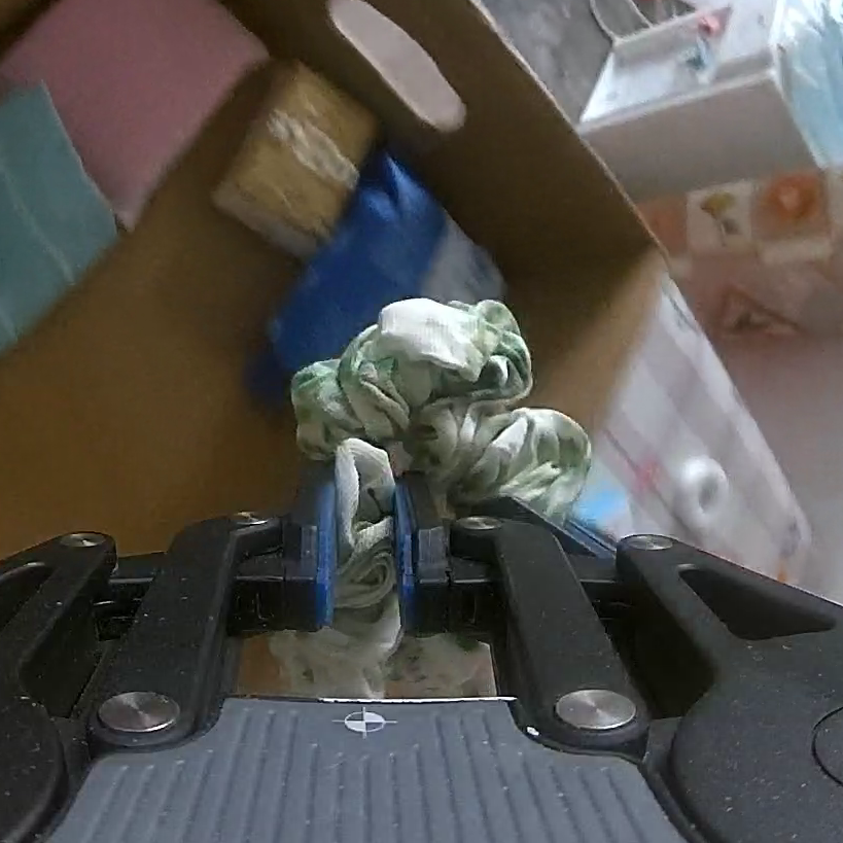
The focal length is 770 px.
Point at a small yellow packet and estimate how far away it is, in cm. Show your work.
Pixel: (294, 154)
Opposite edges: (246, 132), (353, 189)
Size in the image = sqrt((353 - 246)^2 + (189 - 132)^2) = 121 px
True size: about 5.3 cm
Distance from the camera = focal length * true size / size in the image = 770 * 5.3 / 121 = 33.7 cm
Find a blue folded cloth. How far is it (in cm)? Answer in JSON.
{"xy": [366, 257], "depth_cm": 31.3}
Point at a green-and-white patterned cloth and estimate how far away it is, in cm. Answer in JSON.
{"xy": [438, 391], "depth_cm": 14.2}
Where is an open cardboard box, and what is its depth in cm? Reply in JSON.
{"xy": [500, 82], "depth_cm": 30.1}
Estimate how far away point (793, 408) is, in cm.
79.2
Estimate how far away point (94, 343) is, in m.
0.29
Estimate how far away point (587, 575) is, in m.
0.09
